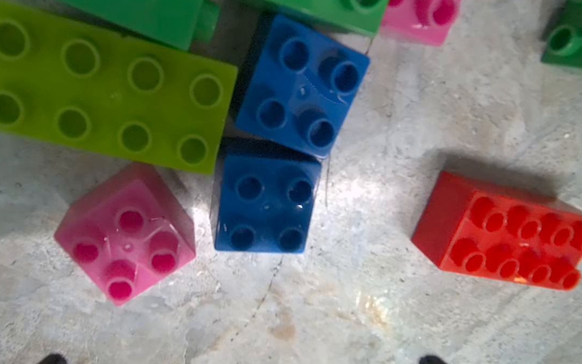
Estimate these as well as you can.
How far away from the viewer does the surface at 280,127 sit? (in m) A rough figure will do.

0.10

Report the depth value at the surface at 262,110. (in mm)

104

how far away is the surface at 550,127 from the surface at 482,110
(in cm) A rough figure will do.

4

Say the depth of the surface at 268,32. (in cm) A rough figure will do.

10

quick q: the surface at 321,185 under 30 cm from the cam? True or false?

True

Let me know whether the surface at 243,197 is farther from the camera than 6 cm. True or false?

True

